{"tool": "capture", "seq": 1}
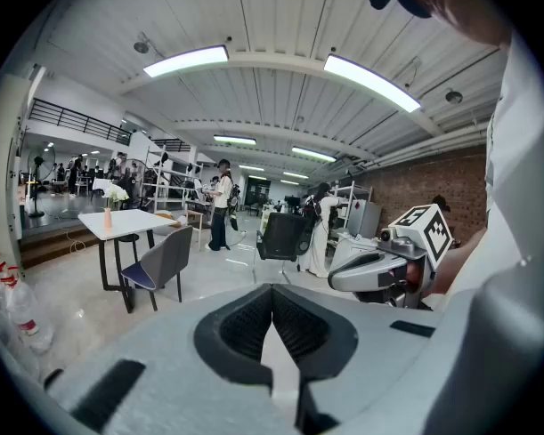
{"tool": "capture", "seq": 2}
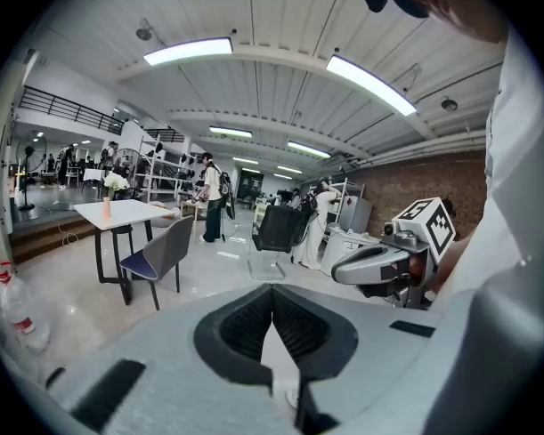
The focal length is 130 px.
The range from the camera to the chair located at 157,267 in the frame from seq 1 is 0.61 metres.
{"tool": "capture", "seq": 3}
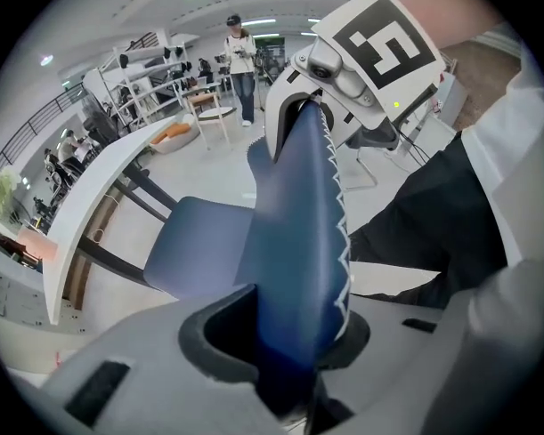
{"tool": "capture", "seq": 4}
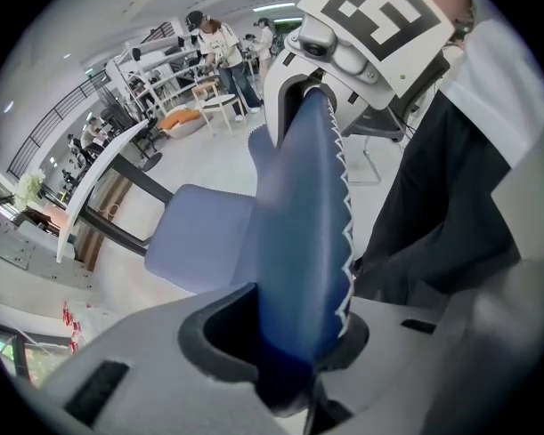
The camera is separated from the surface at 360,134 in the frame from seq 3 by 0.69 metres.
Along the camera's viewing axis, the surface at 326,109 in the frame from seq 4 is 0.09 metres out.
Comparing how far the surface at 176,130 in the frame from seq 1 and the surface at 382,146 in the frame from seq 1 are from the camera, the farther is the surface at 176,130 in the frame from seq 1.
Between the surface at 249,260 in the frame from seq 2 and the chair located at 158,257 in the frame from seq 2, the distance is 1.55 metres.
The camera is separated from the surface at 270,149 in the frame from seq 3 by 0.16 metres.
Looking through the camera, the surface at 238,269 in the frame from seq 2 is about 1.74 metres away.
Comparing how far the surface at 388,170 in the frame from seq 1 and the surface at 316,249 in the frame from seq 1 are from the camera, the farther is the surface at 388,170 in the frame from seq 1.
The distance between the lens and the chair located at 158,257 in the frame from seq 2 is 0.62 metres.
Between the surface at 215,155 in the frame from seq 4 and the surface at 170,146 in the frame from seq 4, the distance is 1.21 metres.
